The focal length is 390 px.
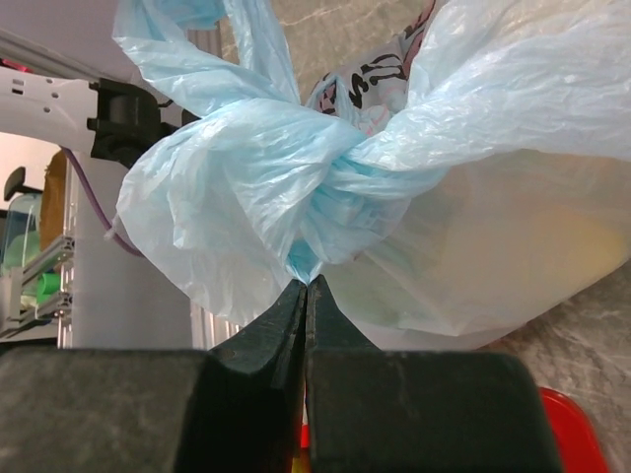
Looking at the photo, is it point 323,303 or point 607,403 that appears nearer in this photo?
point 323,303

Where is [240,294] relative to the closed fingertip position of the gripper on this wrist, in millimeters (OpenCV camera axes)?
(-31, 8, 20)

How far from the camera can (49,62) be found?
0.66 m

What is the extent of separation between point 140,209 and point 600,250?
0.25 m

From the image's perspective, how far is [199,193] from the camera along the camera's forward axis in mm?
135

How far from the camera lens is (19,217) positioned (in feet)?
4.96

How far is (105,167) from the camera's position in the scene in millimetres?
668

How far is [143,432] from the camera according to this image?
0.098ft

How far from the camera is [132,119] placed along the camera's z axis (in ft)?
1.37

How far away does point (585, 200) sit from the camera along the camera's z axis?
223 millimetres

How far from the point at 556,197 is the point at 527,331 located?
94 millimetres

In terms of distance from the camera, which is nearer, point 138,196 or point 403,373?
point 403,373

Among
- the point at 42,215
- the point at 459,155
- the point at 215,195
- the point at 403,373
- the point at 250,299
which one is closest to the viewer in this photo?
the point at 403,373

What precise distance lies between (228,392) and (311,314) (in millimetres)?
59

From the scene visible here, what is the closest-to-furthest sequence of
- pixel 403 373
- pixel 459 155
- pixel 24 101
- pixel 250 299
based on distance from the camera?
1. pixel 403 373
2. pixel 459 155
3. pixel 250 299
4. pixel 24 101

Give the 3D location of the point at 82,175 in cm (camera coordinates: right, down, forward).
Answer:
(-38.9, -9.5, 62.0)

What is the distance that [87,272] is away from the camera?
2.530ft

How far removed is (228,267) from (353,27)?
0.34 m

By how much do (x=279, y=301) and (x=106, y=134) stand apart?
1.254 ft

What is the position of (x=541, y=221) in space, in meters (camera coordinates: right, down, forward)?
(0.127, -0.008, 0.224)

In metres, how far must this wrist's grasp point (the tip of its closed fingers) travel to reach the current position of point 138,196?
0.07

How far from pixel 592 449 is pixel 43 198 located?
1.72m

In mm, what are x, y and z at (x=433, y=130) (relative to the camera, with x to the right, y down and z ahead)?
(31, -29, 109)

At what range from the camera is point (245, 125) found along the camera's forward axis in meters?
0.12

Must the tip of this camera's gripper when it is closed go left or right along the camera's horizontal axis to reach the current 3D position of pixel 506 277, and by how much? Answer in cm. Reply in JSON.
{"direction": "right", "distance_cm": 10.9}

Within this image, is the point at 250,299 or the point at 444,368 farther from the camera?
the point at 250,299

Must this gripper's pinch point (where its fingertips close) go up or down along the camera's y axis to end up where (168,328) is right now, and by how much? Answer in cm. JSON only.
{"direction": "down", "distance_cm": 11.3}
